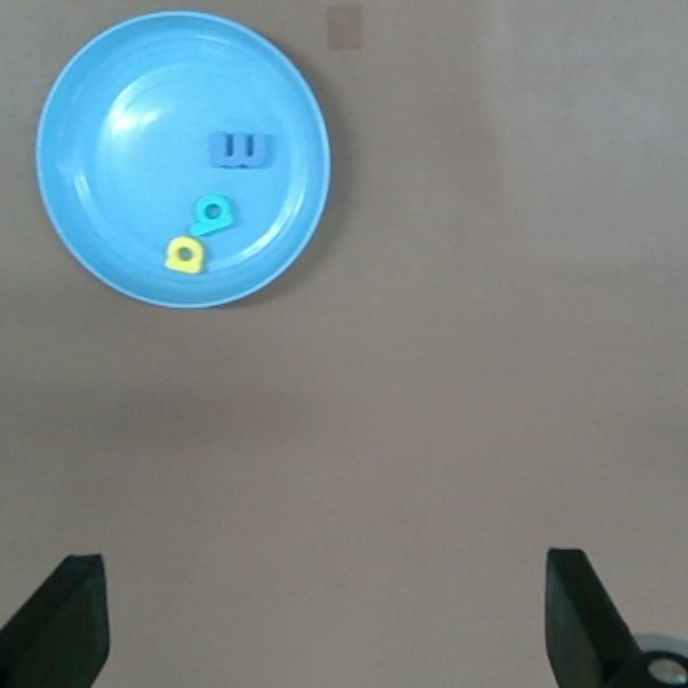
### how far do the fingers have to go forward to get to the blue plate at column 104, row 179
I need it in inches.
14.4 in

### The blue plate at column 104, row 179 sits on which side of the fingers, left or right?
left

